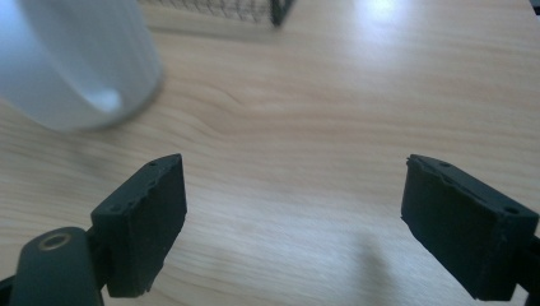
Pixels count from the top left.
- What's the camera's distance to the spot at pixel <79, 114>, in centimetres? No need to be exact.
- about 14 centimetres
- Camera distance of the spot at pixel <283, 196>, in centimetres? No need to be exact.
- about 14 centimetres
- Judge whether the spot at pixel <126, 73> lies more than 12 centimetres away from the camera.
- yes
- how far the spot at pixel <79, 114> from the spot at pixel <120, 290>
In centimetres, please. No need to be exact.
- about 11 centimetres
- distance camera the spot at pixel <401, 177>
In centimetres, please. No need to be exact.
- about 14 centimetres
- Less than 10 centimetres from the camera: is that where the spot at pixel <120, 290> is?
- yes
